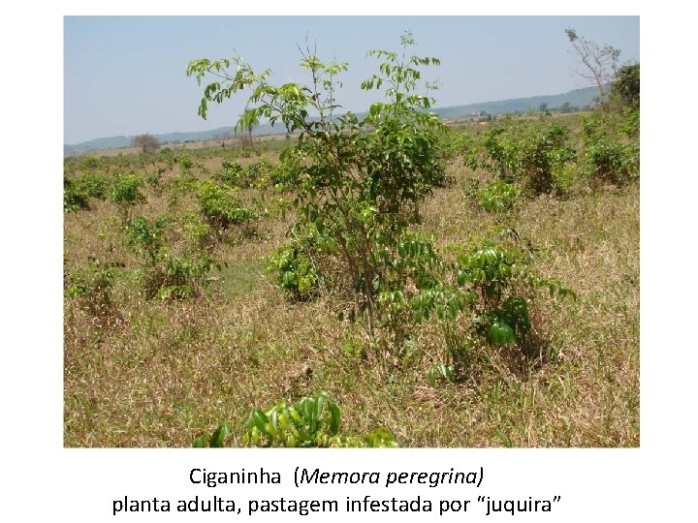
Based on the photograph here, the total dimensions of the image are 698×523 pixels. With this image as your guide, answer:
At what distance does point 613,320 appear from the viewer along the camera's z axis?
3547 millimetres

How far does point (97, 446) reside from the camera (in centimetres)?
292

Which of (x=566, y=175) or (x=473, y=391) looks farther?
(x=566, y=175)

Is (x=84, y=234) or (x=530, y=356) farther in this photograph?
(x=84, y=234)

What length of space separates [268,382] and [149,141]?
54.5 metres

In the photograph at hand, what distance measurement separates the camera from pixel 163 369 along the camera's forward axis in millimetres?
3682

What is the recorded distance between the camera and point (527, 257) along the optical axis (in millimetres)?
3105

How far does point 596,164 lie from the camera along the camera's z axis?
8.46m

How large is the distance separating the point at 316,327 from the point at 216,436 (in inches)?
79.4

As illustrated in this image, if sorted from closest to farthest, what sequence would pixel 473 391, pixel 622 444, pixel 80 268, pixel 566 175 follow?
pixel 622 444, pixel 473 391, pixel 80 268, pixel 566 175

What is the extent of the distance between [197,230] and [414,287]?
12.4 feet

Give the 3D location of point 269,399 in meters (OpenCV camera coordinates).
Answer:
(-0.48, 0.84, 3.27)

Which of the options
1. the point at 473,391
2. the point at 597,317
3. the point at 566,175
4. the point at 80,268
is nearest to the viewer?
the point at 473,391

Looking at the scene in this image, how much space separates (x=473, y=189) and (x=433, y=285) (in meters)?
5.07

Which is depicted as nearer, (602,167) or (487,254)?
(487,254)

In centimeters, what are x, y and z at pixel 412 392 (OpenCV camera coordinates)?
(37, 77, 315)

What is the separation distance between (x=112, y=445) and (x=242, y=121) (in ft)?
6.27

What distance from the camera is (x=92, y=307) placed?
4.80m

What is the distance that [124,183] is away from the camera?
9.84 meters

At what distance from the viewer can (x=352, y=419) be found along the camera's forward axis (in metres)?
2.89

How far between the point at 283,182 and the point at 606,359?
2284 mm

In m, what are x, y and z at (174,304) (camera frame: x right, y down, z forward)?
(-1.63, 0.40, 5.04)

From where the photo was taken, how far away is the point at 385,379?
3258 millimetres
